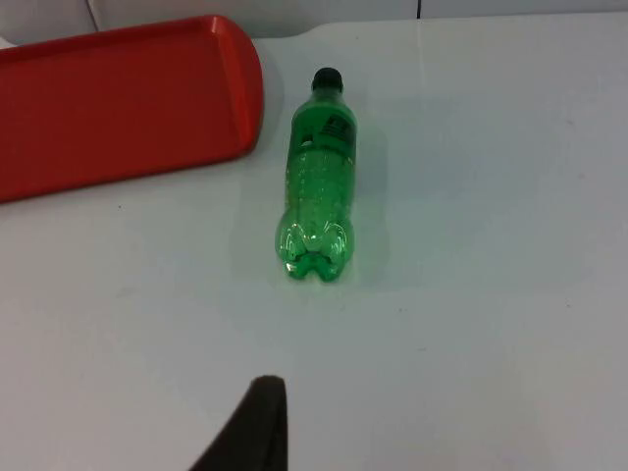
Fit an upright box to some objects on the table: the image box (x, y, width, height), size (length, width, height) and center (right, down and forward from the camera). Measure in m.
green plastic bottle: [276, 68, 80, 214], [0.237, 0.058, 0.060], [0.007, -0.066, 0.535] m

